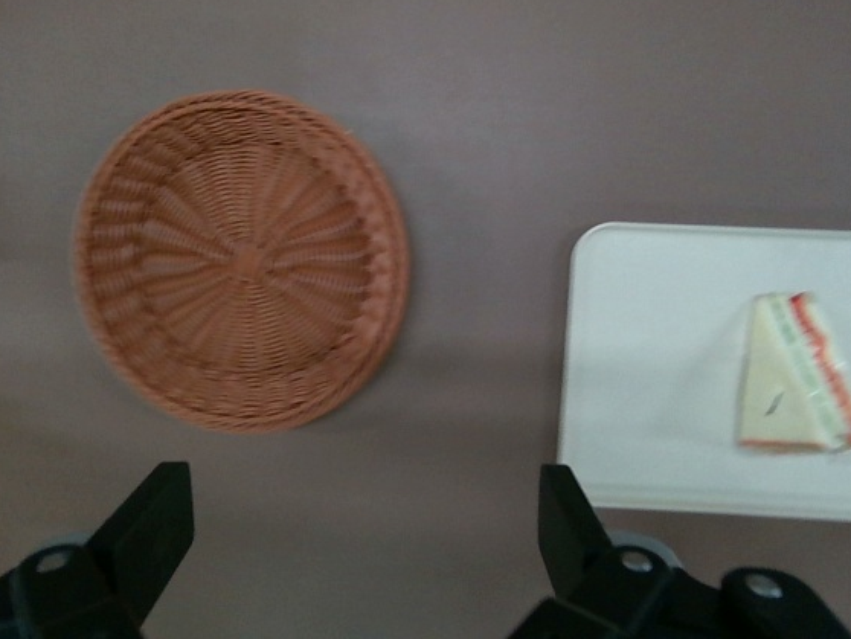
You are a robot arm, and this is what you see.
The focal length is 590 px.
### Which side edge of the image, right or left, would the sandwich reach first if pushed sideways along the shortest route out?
right

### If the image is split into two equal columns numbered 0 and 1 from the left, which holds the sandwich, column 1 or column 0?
column 1

